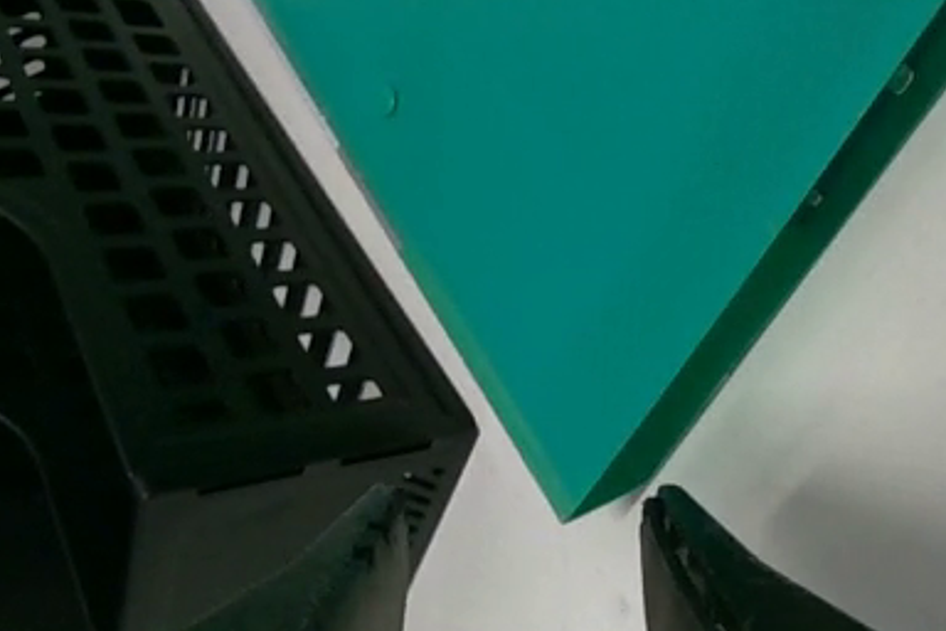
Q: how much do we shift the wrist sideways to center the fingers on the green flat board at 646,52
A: Right 2.3 cm.
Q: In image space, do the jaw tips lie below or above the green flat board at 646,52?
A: Below.
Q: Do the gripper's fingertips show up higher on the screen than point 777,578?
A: Yes.
